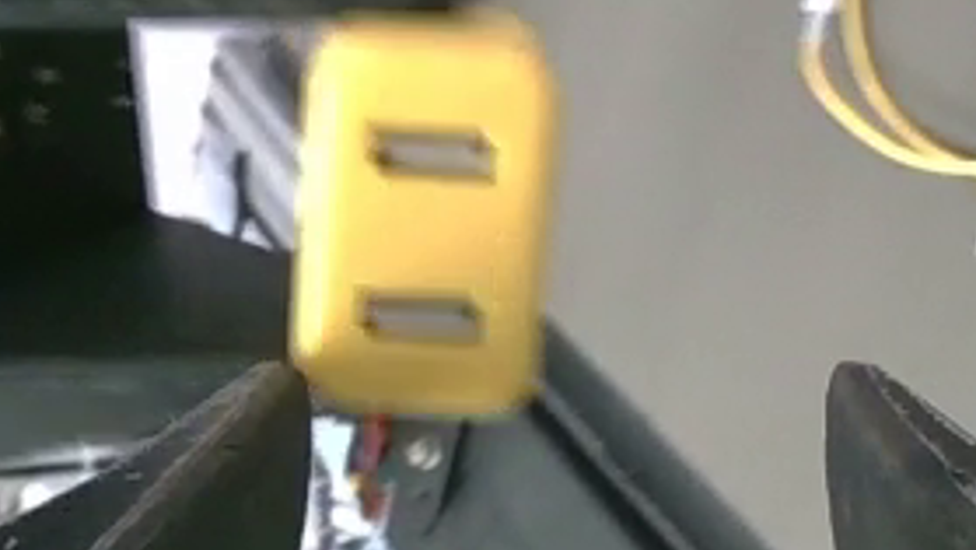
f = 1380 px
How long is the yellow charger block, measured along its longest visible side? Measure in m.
0.042 meters
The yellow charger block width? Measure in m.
0.026 meters
